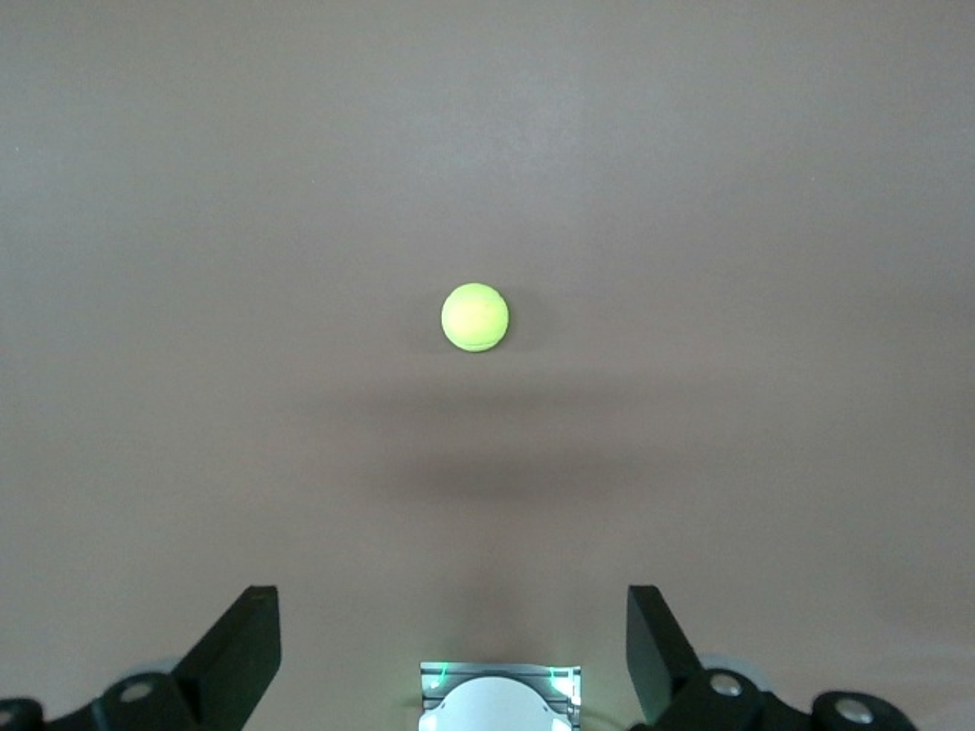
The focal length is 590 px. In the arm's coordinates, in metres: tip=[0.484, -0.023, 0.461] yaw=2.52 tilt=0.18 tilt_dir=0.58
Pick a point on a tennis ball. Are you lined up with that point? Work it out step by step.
Tennis ball: pixel (476, 311)
Where the gripper would land: (510, 318)
Gap right in the picture ≈ -0.030 m
Gap up in the picture ≈ 0.016 m
Picture right, in the arm's axes = (cos(yaw), sin(yaw)) = (cos(2.52), sin(2.52)) = (-0.813, 0.582)
Picture up, in the arm's axes = (-sin(yaw), cos(yaw)) = (-0.582, -0.813)
Move = gap right × picture right + gap up × picture up = -0.030 × (-0.813, 0.582) + 0.016 × (-0.582, -0.813) = (0.015, -0.030) m
New position = tip + move = (0.484, -0.023) + (0.015, -0.030) = (0.499, -0.053) m
Length of the move = √(0.015² + (-0.030)²) = 0.034 m
Lined up (within 0.02 m)? 0.034 ≥ 0.02, so no
